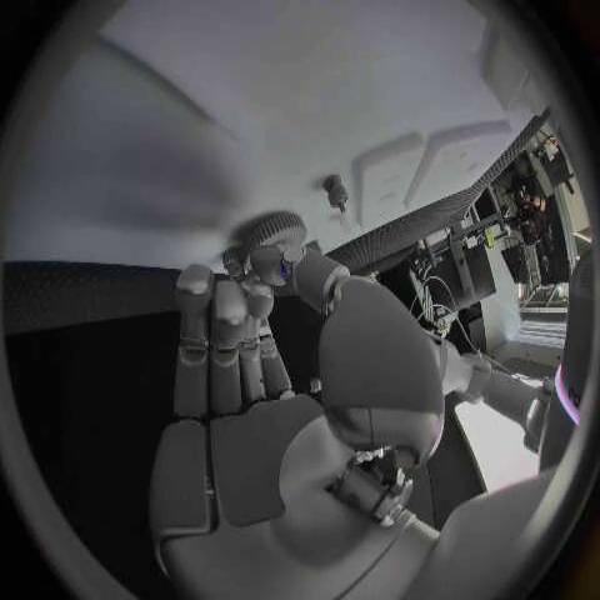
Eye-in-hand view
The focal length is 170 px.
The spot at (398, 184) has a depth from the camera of 11.9 centimetres.
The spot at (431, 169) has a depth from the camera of 10.5 centimetres.
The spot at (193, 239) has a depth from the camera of 10.6 centimetres.
